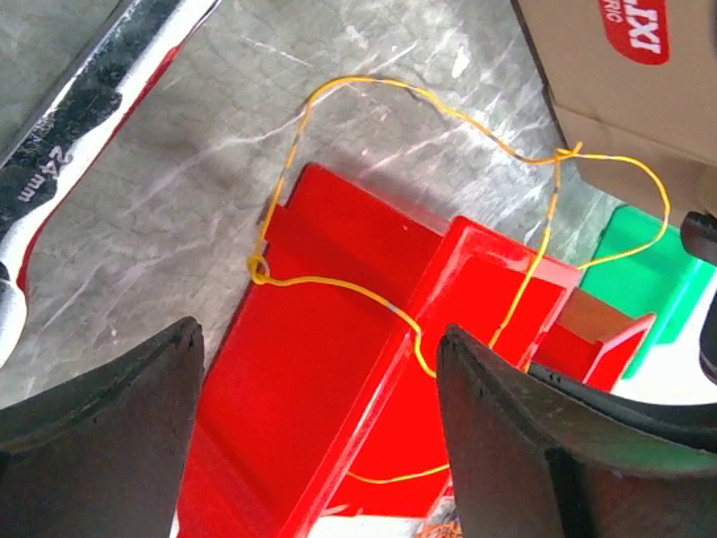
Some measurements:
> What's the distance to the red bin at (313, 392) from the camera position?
From where the picture was taken, the red bin at (313, 392) is about 19.3 cm away.
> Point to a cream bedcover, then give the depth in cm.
I can't find the cream bedcover in this picture.
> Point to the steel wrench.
(11, 195)
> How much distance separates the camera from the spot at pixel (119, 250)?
The z-distance from the camera to the spot at pixel (119, 250) is 17.8 cm.
